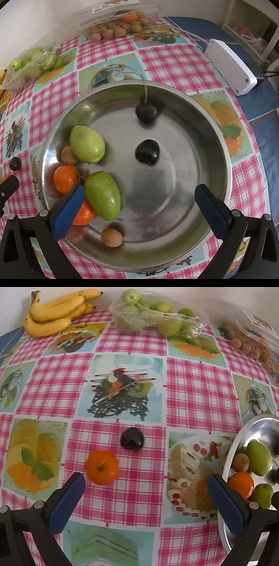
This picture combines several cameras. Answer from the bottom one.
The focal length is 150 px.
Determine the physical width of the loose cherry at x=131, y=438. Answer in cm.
2.6 centimeters
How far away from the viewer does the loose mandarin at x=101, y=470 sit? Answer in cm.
13.3 centimeters
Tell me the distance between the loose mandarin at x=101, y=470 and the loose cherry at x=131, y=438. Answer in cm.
4.6 centimeters
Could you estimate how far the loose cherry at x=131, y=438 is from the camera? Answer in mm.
154 millimeters
